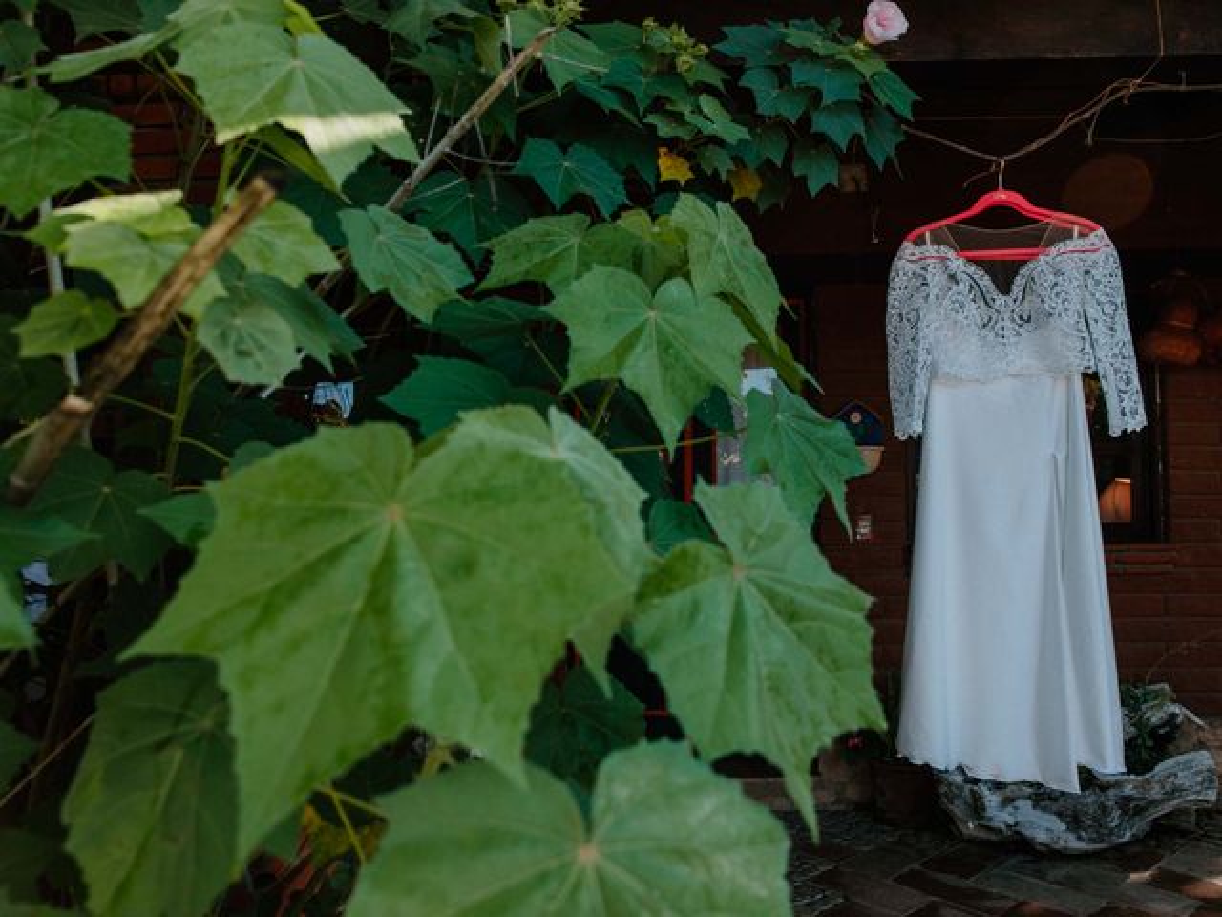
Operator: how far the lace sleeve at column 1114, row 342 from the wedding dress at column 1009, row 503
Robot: approximately 1.4ft
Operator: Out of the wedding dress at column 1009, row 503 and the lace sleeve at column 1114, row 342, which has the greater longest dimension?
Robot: the wedding dress
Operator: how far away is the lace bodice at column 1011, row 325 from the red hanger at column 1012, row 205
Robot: approximately 0.9ft
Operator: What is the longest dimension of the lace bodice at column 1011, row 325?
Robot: approximately 1.8ft
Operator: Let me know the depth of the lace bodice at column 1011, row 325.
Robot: approximately 11.7ft
